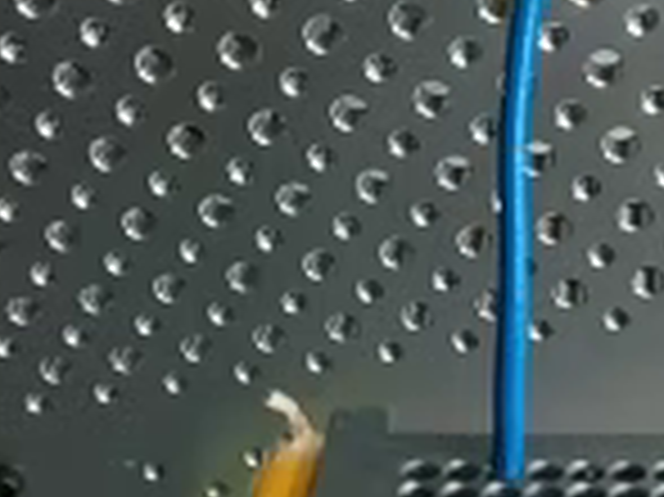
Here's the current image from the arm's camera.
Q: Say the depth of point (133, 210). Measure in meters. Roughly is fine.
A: 0.35
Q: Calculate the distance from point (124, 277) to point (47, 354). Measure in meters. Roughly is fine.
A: 0.04
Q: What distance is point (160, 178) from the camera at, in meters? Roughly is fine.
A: 0.34
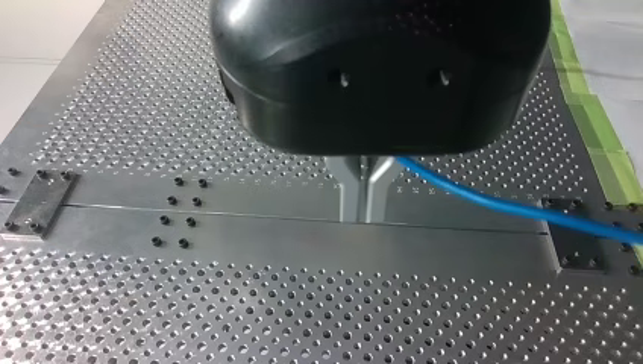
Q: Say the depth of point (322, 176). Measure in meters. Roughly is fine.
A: 0.59
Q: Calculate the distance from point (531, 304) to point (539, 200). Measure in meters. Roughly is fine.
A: 0.15
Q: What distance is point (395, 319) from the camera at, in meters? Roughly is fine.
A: 0.47
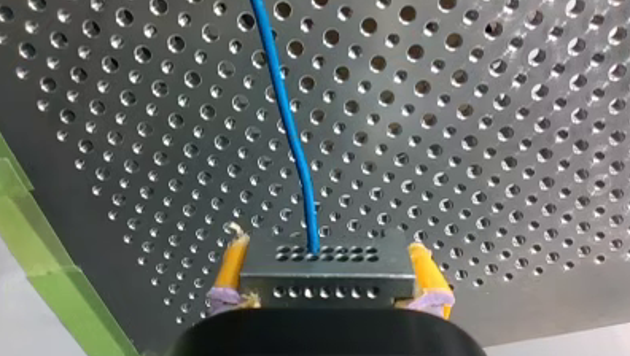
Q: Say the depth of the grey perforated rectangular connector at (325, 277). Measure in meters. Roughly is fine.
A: 0.11
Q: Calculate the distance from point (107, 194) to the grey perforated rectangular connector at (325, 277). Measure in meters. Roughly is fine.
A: 0.24
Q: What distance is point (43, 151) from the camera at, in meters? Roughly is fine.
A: 0.30
